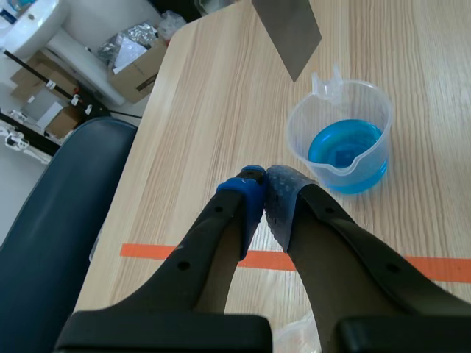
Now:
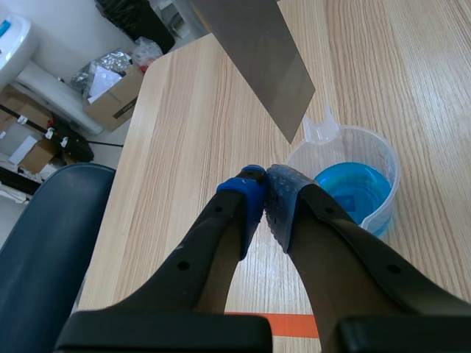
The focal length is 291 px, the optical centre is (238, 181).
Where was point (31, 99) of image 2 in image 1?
[59, 66]
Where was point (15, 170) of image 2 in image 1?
[42, 133]
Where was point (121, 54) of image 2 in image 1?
[148, 27]
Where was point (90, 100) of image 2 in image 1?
[114, 71]
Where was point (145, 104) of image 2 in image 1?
[168, 68]
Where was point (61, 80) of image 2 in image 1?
[88, 49]
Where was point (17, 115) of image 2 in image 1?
[46, 80]
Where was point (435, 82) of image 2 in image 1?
[445, 52]
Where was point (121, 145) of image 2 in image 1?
[140, 117]
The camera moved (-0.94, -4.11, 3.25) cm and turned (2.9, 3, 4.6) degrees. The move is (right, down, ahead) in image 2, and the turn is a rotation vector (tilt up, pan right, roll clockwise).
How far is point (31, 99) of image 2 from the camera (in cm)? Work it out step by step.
Same point in image 1: (59, 66)
Lens distortion: small
Corrected for the turn = (59, 66) rotated by (-2.9, -3, -4.6) degrees = (32, 94)
Disparity in y = 94 - 99 = -5 px, too small to triangulate
Depth ≈ 200.2 cm
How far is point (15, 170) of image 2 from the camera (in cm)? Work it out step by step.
Same point in image 1: (42, 133)
Lens distortion: small
Corrected for the turn = (42, 133) rotated by (-2.9, -3, -4.6) degrees = (17, 163)
Disparity in y = 163 - 170 = -7 px, too small to triangulate
Depth ≈ 162.1 cm
